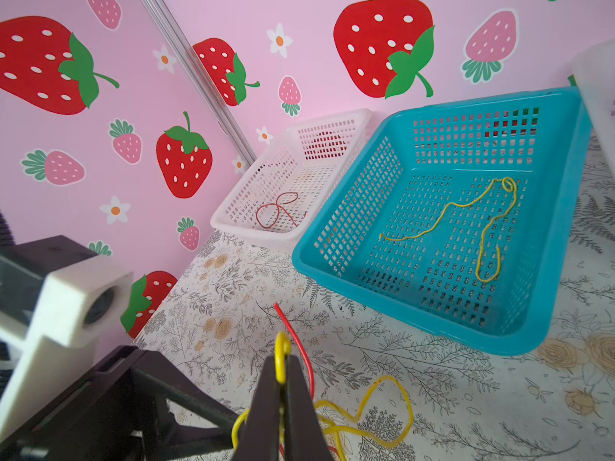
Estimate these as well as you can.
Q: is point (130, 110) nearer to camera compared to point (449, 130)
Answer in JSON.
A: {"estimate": false}
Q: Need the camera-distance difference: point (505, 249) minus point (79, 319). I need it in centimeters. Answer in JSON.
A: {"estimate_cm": 26.1}
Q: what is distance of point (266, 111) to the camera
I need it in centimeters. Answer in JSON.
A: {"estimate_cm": 72.7}
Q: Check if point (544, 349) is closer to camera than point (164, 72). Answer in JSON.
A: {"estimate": true}
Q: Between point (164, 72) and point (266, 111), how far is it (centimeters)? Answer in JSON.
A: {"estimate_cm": 28.3}
